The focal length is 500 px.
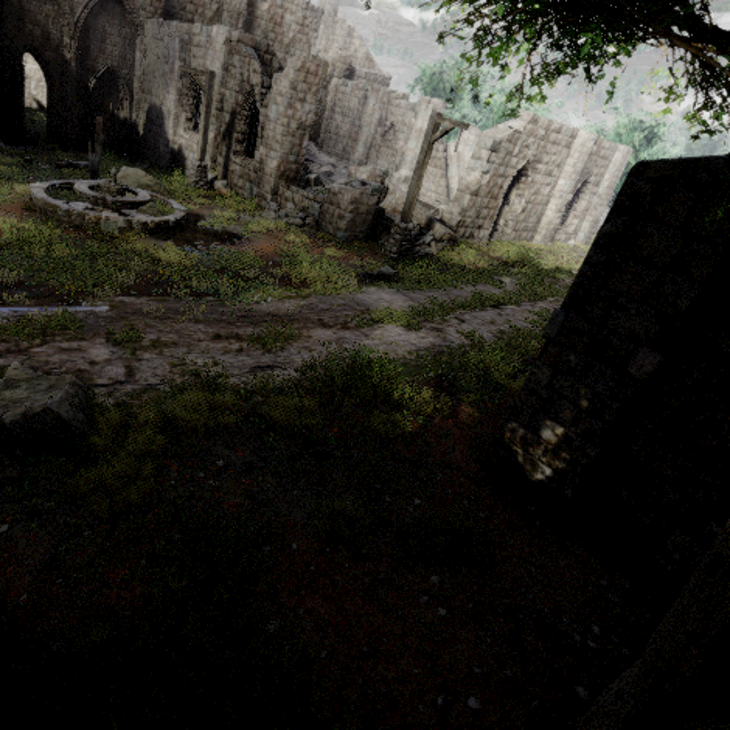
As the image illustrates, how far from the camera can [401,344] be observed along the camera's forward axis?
10.9 m

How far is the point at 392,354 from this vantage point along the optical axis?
33.8 ft

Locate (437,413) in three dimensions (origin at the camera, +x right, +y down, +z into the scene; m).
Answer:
(1.23, 0.82, 8.67)

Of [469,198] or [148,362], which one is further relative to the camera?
[469,198]

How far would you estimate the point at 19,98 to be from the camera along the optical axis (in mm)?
24111

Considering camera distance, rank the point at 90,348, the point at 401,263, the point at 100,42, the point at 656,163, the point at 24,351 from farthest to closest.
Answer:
the point at 100,42 → the point at 401,263 → the point at 90,348 → the point at 24,351 → the point at 656,163

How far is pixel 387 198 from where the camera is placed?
23.4 metres

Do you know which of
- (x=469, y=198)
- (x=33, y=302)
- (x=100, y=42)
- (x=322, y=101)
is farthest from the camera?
(x=322, y=101)

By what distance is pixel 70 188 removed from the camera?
1457 cm

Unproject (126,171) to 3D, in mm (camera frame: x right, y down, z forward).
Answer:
(-8534, -6950, 17136)

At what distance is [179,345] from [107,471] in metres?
3.43

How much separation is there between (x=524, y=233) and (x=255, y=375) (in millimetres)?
22048

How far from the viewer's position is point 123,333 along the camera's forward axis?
8447 millimetres

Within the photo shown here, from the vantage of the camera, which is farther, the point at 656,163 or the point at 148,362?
the point at 148,362

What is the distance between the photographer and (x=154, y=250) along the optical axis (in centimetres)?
1197

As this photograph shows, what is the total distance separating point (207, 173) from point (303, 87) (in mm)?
5693

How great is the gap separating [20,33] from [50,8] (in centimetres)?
197

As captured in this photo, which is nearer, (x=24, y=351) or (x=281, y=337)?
(x=24, y=351)

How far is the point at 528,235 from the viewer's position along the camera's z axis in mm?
26890

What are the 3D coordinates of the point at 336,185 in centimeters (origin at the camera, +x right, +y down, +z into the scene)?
(-103, -642, 1747)

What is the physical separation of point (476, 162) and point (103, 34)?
21.5m

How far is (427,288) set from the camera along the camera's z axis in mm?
14997

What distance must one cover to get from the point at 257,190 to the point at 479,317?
1210 centimetres
